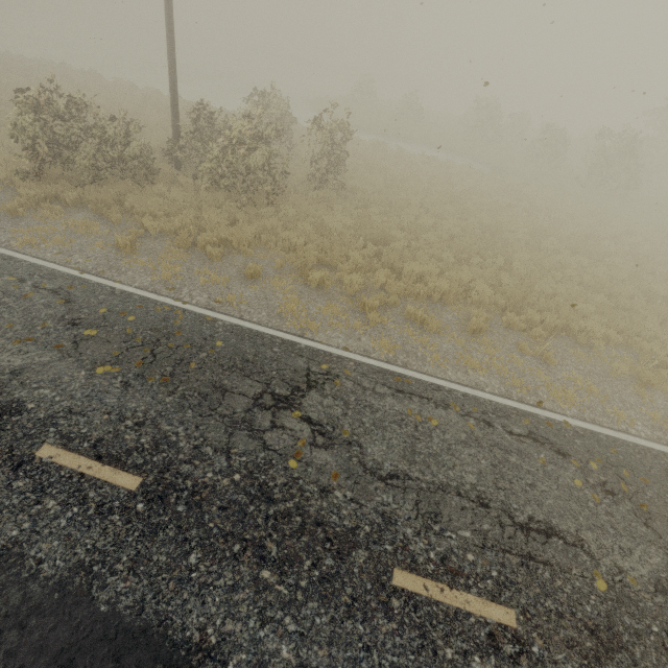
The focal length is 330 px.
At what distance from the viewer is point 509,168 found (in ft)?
76.6

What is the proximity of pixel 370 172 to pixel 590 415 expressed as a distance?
1547 centimetres

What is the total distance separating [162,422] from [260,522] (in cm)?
217

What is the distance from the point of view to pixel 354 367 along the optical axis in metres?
6.75

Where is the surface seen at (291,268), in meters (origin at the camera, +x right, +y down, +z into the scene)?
(-1.20, -1.85, 9.46)

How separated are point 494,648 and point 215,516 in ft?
11.7

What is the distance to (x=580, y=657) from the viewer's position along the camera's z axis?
382 centimetres

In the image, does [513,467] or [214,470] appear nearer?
[214,470]

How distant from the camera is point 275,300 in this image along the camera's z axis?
8281mm

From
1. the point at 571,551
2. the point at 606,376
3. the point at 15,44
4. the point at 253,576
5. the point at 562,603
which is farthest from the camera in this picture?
the point at 15,44

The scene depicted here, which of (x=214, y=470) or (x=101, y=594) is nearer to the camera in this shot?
(x=101, y=594)

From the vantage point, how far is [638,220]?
59.2 feet

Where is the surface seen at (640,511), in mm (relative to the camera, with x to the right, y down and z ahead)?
(4865, 2826, 5305)

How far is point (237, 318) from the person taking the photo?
735 centimetres

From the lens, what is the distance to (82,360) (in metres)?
5.78

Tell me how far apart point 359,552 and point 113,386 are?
4564mm

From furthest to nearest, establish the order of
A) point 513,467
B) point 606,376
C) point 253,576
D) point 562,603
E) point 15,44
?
point 15,44 > point 606,376 > point 513,467 > point 562,603 > point 253,576

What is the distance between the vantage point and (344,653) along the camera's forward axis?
11.6ft

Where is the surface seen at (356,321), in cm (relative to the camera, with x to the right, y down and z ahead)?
(53, -29, 794)

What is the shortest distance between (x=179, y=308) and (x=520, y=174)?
2263 centimetres

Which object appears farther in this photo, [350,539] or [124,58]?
[124,58]

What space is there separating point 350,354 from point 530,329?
542cm
